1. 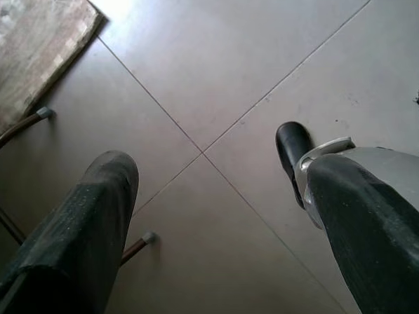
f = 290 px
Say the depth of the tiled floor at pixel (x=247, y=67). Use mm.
612 mm.
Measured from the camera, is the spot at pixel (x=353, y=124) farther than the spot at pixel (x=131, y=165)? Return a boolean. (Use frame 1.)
True
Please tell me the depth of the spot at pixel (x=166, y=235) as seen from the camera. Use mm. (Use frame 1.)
727 mm.
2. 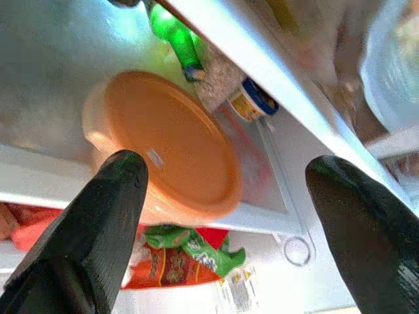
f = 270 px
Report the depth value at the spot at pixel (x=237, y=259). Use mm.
422 mm.
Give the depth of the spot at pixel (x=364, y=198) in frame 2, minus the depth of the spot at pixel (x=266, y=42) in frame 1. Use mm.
-526 mm.
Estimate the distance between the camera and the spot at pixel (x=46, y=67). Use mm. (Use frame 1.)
694 mm.
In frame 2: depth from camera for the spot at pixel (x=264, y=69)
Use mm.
110 mm.
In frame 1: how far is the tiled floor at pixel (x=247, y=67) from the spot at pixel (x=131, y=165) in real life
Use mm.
561 mm.
